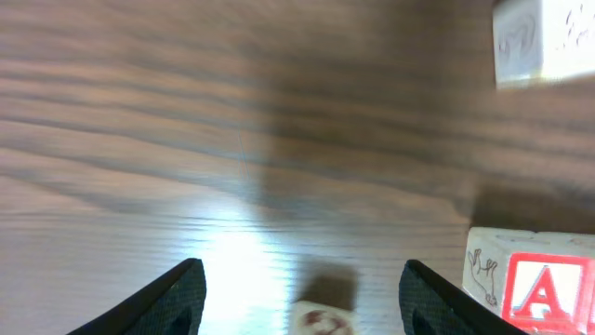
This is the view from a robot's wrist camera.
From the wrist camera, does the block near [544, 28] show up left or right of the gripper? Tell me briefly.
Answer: The block near [544, 28] is positioned to the gripper's right.
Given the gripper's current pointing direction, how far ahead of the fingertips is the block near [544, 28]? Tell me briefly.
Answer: The approach-axis offset between the TCP and the block near [544, 28] is 0.043 meters.
